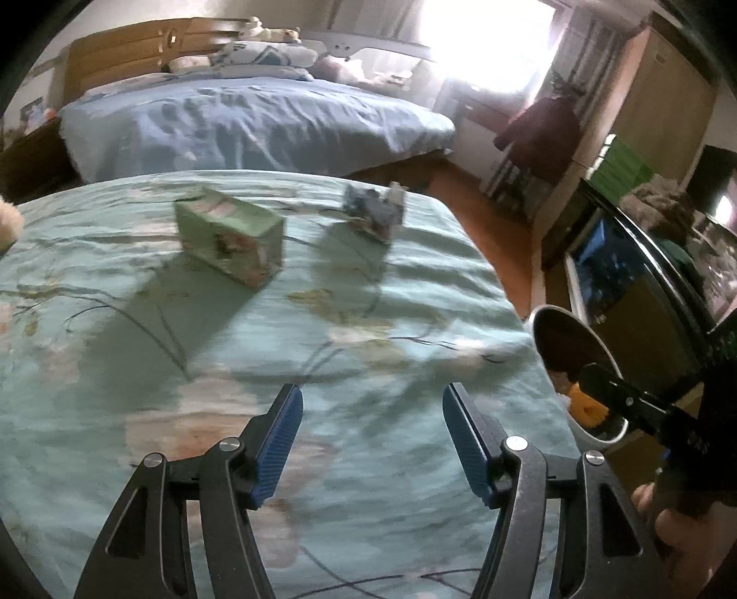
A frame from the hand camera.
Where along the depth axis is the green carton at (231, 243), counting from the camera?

0.157 m

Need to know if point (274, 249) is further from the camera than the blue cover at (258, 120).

no

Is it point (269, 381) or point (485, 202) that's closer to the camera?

point (269, 381)

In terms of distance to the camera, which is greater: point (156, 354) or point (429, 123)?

point (429, 123)

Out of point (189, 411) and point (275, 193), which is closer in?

point (189, 411)

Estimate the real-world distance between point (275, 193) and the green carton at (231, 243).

0.137 m

